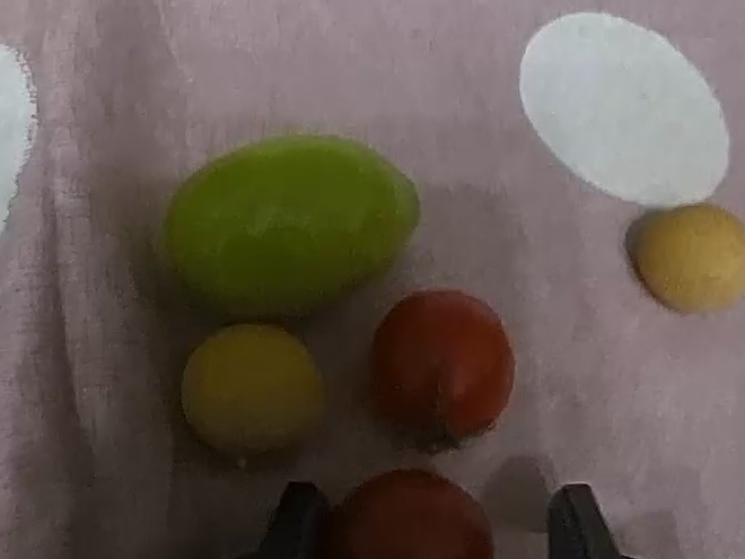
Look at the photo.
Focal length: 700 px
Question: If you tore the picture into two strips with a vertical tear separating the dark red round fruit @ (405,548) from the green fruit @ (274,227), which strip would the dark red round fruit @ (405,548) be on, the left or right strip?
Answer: right

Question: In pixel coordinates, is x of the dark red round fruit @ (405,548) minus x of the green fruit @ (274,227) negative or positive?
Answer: positive

